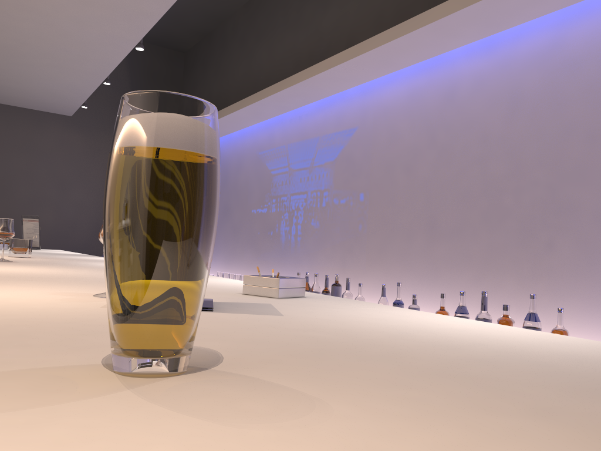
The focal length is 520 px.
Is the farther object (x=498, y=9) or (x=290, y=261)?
(x=290, y=261)

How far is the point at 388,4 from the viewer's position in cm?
379

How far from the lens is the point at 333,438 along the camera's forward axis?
331mm

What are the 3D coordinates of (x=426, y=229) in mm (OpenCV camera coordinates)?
(797, 24, 3294)

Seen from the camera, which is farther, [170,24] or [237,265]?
[170,24]

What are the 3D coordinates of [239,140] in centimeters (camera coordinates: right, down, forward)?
(-67, -93, 570)

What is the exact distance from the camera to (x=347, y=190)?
401cm

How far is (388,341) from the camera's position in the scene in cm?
73

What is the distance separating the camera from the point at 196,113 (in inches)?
18.2

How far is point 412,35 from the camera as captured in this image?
9.41 ft

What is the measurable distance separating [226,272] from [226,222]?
32.7 inches

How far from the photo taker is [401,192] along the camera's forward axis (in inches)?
138

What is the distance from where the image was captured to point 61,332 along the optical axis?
2.13 feet

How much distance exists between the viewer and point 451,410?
410mm

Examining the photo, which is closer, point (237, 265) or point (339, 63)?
point (339, 63)

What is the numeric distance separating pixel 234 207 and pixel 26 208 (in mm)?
2736

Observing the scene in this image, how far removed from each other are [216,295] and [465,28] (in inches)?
85.7

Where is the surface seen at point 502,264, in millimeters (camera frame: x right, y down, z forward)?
(1091, 211, 2808)

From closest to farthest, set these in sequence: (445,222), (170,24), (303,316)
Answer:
(303,316), (445,222), (170,24)

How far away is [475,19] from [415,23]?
0.31 meters

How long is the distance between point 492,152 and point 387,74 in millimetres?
1143

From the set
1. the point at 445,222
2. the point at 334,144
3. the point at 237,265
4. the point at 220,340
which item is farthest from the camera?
the point at 237,265

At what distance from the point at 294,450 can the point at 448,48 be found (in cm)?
306
